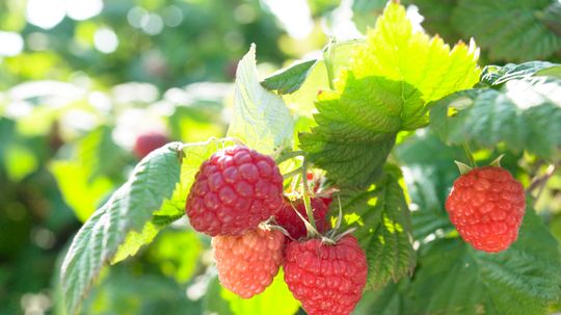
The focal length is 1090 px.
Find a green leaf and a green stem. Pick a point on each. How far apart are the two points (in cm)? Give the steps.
Green leaf: pixel (171, 203), depth ≈ 24.9 cm
Green stem: pixel (308, 197), depth ≈ 24.7 cm
Offset across the image ≈ 3.1 cm
Depth offset = 24.9 - 24.7 = 0.2 cm
Straight-line distance = √(offset across the image² + depth offset²) = √(3.1² + 0.2²) = 3.1 cm
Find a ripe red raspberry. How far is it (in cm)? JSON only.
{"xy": [234, 192], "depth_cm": 23.6}
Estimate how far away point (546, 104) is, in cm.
21.9
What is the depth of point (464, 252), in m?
0.304
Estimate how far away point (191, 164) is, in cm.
24.9
